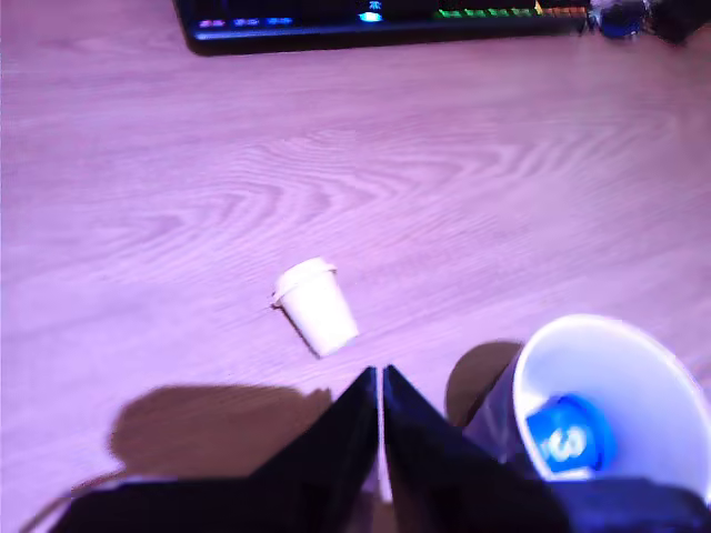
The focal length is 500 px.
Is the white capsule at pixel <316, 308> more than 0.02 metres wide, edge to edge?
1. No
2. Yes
2

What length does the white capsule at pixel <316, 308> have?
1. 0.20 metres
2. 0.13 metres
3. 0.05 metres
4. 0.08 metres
3

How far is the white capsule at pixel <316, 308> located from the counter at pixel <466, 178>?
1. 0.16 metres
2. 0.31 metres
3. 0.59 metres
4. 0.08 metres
1

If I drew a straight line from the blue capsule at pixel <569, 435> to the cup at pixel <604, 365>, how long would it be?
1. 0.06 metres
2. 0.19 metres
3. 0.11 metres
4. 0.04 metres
4

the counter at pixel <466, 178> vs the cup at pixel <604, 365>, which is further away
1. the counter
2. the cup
1

